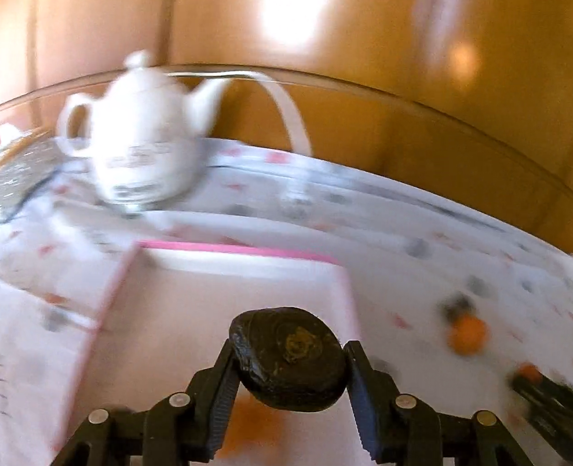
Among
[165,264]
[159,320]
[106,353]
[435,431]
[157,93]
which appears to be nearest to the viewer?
[435,431]

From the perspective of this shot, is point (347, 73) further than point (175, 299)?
Yes

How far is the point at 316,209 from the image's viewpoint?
1.195 ft

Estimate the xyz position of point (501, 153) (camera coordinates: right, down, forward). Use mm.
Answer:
(368, -154, 370)

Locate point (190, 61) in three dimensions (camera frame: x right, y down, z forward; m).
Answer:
(-0.149, -0.277, 0.366)

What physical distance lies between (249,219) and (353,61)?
0.28m

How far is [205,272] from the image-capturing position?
0.802 feet

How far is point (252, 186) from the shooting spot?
0.39 m

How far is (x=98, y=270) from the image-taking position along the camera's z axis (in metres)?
0.23

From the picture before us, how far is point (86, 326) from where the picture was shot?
18.3cm

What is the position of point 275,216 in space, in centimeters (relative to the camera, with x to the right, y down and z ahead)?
(-1.3, -1.9, 33.5)

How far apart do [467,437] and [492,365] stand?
0.771 ft

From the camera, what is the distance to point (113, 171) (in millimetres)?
278

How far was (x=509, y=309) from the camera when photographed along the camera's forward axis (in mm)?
276

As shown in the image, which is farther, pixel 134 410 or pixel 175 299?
pixel 175 299

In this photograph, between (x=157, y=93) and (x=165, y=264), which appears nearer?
(x=165, y=264)

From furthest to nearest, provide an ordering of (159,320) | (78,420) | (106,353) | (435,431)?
1. (159,320)
2. (106,353)
3. (78,420)
4. (435,431)

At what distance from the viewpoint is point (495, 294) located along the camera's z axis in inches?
11.53

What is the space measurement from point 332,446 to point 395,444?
0.379 feet

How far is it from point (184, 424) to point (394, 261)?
275mm

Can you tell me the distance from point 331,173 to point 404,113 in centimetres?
15.3

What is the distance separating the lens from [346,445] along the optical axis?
0.14 meters

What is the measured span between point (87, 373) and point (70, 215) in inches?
9.52
